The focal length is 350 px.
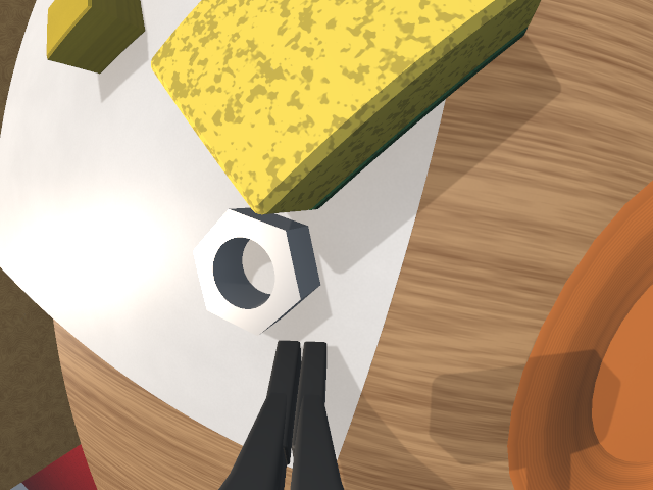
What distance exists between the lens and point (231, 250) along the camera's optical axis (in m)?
0.106

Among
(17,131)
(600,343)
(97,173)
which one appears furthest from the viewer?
(17,131)

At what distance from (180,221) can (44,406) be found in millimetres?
636

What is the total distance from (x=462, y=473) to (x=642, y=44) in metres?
0.160

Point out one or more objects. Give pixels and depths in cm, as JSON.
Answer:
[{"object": "nut", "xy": [231, 276], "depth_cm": 10.8}, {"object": "sponge", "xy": [322, 83], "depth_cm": 6.3}, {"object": "cube", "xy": [92, 31], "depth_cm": 10.1}]

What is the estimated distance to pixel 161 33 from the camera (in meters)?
0.117

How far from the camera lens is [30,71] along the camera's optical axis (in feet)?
0.508

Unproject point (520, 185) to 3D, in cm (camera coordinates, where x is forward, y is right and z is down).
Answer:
(8.6, 5.4, -1.7)

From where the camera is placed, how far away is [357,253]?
0.103 m

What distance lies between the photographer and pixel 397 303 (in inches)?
4.00

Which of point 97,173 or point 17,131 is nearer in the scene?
point 97,173

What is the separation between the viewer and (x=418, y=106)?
78 millimetres

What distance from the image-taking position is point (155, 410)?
0.144 meters

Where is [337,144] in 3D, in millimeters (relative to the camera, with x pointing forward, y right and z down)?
(66, 2, -19)

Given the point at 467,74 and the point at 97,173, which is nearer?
the point at 467,74

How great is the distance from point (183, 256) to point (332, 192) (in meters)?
0.064

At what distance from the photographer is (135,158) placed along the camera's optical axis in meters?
0.126

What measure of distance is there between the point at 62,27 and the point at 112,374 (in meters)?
0.164
